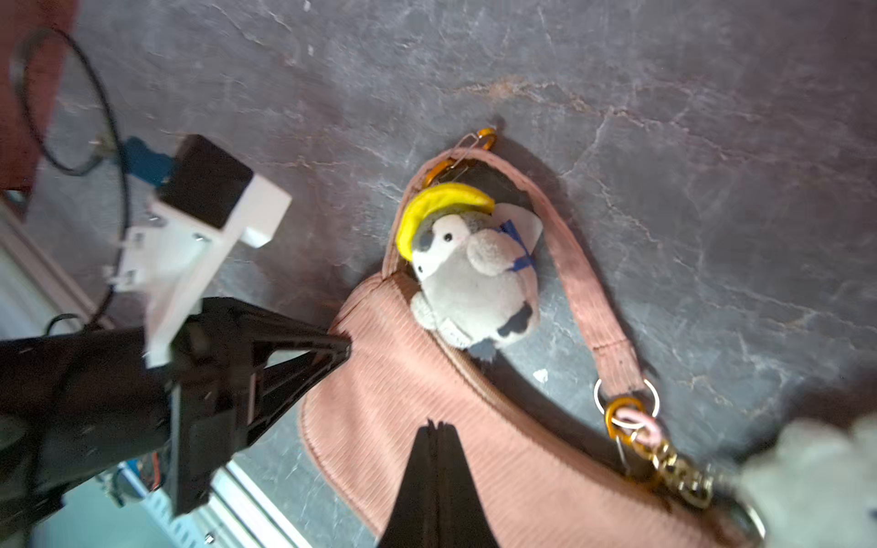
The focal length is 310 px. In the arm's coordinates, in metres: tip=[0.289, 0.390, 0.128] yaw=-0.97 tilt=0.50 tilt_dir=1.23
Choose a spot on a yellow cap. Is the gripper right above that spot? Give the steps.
Yellow cap: pixel (446, 197)
Going straight down, the gripper lands at: (487, 338)
Error right in the image ≈ -0.015 m
Error up in the image ≈ 0.081 m
Image right, in the arm's axes = (cos(yaw), sin(yaw)) = (cos(-0.97), sin(-0.97)) = (0.565, -0.825)
Image up, in the arm's axes = (-sin(yaw), cos(yaw)) = (0.825, 0.565)
Move = error right · image right + error up · image up = -0.015 · (0.565, -0.825) + 0.081 · (0.825, 0.565) = (0.058, 0.058) m
Goal = tip + move = (0.289, 0.390) + (0.058, 0.058) = (0.347, 0.448) m
Length of the move = √(0.058² + 0.058²) = 0.082 m
Lined up (within 0.02 m)? 0.082 ≥ 0.02, so no
